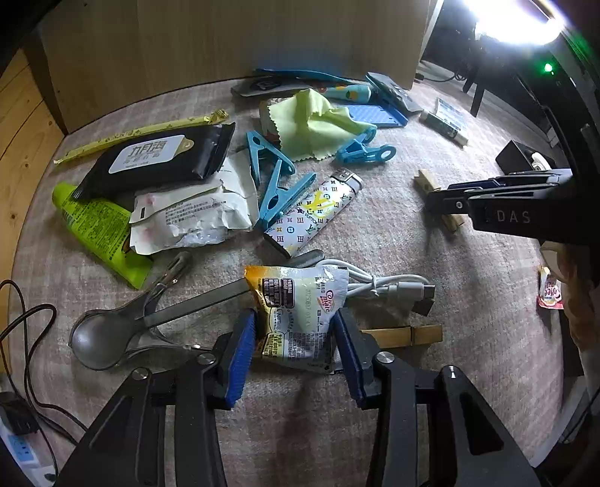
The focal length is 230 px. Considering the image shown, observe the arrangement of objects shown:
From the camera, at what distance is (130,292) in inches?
4.58

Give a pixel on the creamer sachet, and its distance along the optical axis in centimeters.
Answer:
(300, 315), 10.5 centimeters

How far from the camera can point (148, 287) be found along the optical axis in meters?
0.119

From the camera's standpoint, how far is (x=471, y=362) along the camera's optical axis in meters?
0.115

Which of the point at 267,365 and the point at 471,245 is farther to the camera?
the point at 471,245

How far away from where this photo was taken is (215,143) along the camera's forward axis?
0.151m

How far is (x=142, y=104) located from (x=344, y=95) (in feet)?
0.812

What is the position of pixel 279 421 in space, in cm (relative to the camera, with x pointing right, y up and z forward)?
(-0.9, -9.0, 9.9)

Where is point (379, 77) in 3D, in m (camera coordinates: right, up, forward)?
(0.098, 0.208, 0.200)

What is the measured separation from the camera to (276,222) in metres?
0.133

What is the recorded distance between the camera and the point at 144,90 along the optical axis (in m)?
0.189

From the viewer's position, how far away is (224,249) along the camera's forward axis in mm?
133

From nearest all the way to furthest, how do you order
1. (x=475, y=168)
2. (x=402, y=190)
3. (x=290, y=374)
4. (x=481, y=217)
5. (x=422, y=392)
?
(x=422, y=392), (x=481, y=217), (x=290, y=374), (x=402, y=190), (x=475, y=168)

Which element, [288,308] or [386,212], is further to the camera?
[386,212]

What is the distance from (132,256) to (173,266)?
34mm

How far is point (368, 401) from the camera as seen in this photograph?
6.1cm

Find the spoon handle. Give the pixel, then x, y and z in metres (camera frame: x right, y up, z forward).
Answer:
(188, 304), at (-0.057, -0.027, 0.109)

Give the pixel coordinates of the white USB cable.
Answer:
(390, 289)

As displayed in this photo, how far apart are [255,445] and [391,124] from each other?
0.926 feet

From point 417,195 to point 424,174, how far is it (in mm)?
20
